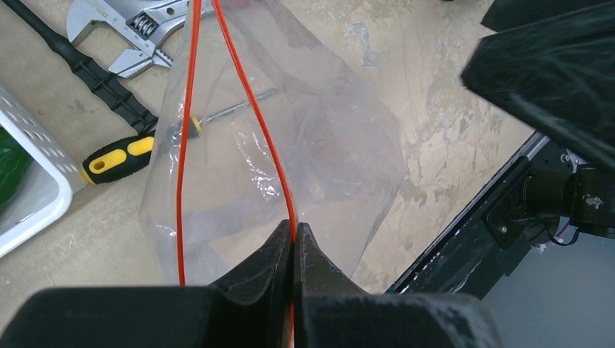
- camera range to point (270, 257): 3.8 in
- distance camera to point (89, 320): 1.2 in
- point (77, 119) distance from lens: 10.6 in
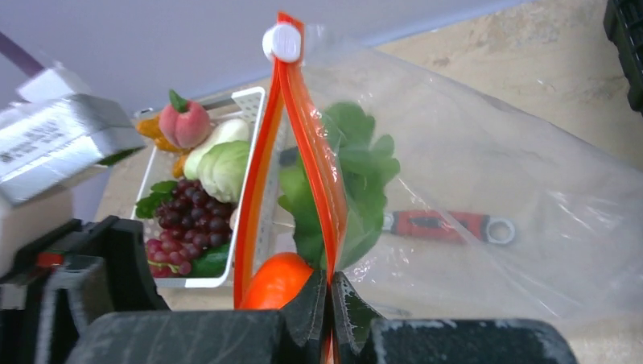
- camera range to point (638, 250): 12.3 in
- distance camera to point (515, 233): 14.2 in
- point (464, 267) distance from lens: 14.5 in
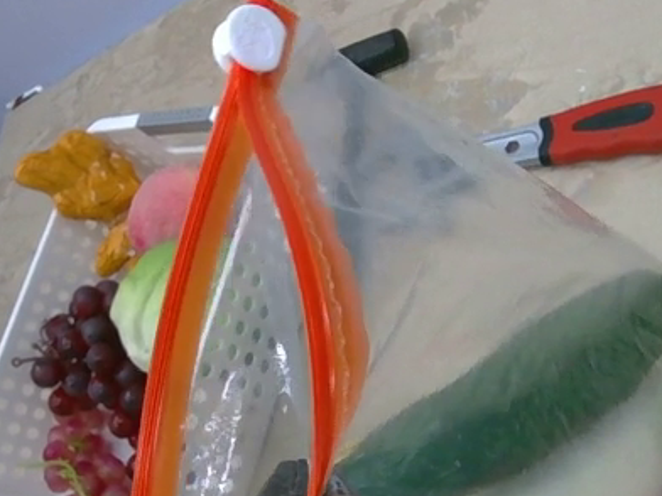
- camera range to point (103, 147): 21.6 in
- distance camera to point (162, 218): 19.2 in
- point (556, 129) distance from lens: 15.8 in
